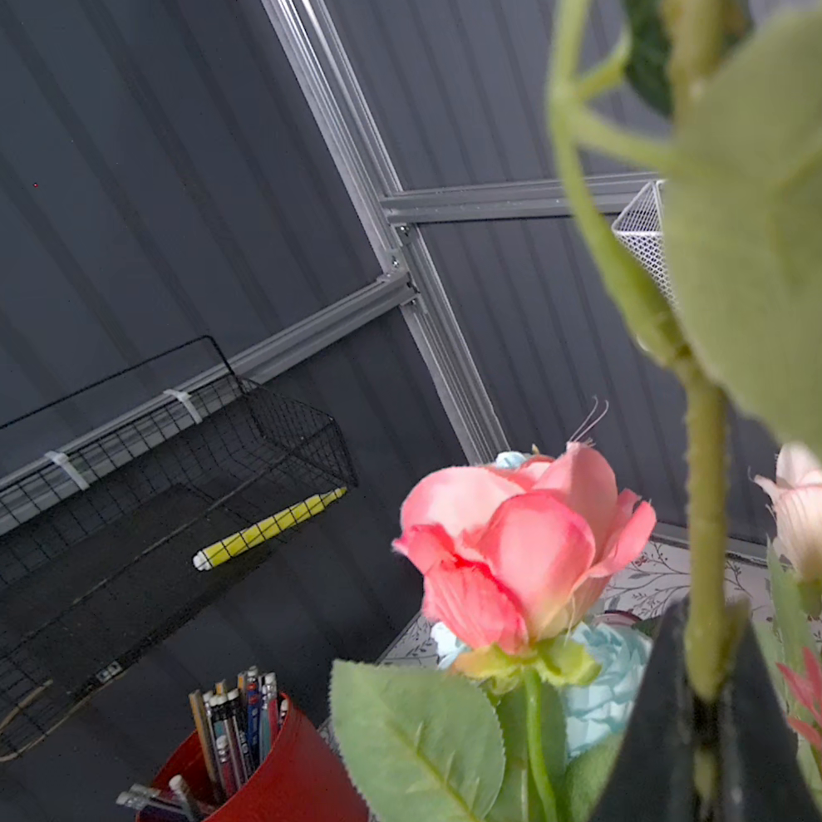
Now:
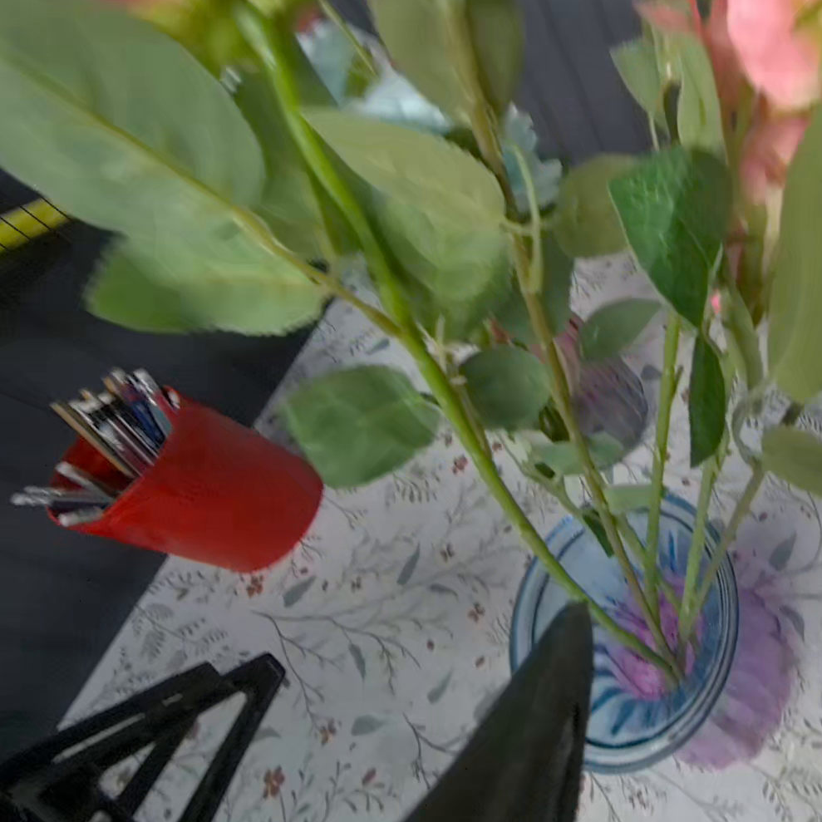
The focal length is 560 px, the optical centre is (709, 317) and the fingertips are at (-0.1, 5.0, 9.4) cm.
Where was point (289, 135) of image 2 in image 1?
[525, 737]
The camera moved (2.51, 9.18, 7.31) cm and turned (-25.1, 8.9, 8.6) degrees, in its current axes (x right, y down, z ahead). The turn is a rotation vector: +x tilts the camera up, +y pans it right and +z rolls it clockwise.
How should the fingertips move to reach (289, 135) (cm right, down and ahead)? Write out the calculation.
In image 1: (525, 737)
Lens distortion: small, but non-square pixels can throw off triangulation
Depth by eye: about 13.5 cm
Right of the camera: about -10.1 cm
Down from the camera: about -4.1 cm
Offset = (right, down, depth) - fingertips = (-10.1, -4.1, 13.5) - (-0.1, 5.0, 9.4) = (-10.0, -9.1, 4.1) cm
Between the fingers? no
